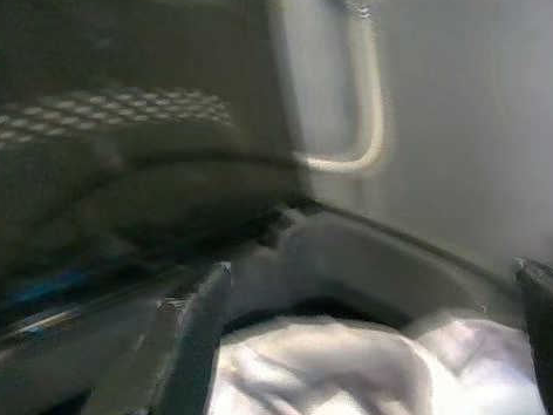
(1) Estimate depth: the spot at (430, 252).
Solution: It's roughly 43.2 centimeters from the lens.
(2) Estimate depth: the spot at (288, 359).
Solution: It's roughly 29.3 centimeters from the lens.
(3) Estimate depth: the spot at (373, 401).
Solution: It's roughly 26.6 centimeters from the lens.
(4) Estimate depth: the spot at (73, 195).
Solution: It's roughly 43.5 centimeters from the lens.
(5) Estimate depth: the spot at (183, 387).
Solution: It's roughly 7.7 centimeters from the lens.
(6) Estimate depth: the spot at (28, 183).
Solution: It's roughly 41.4 centimeters from the lens.
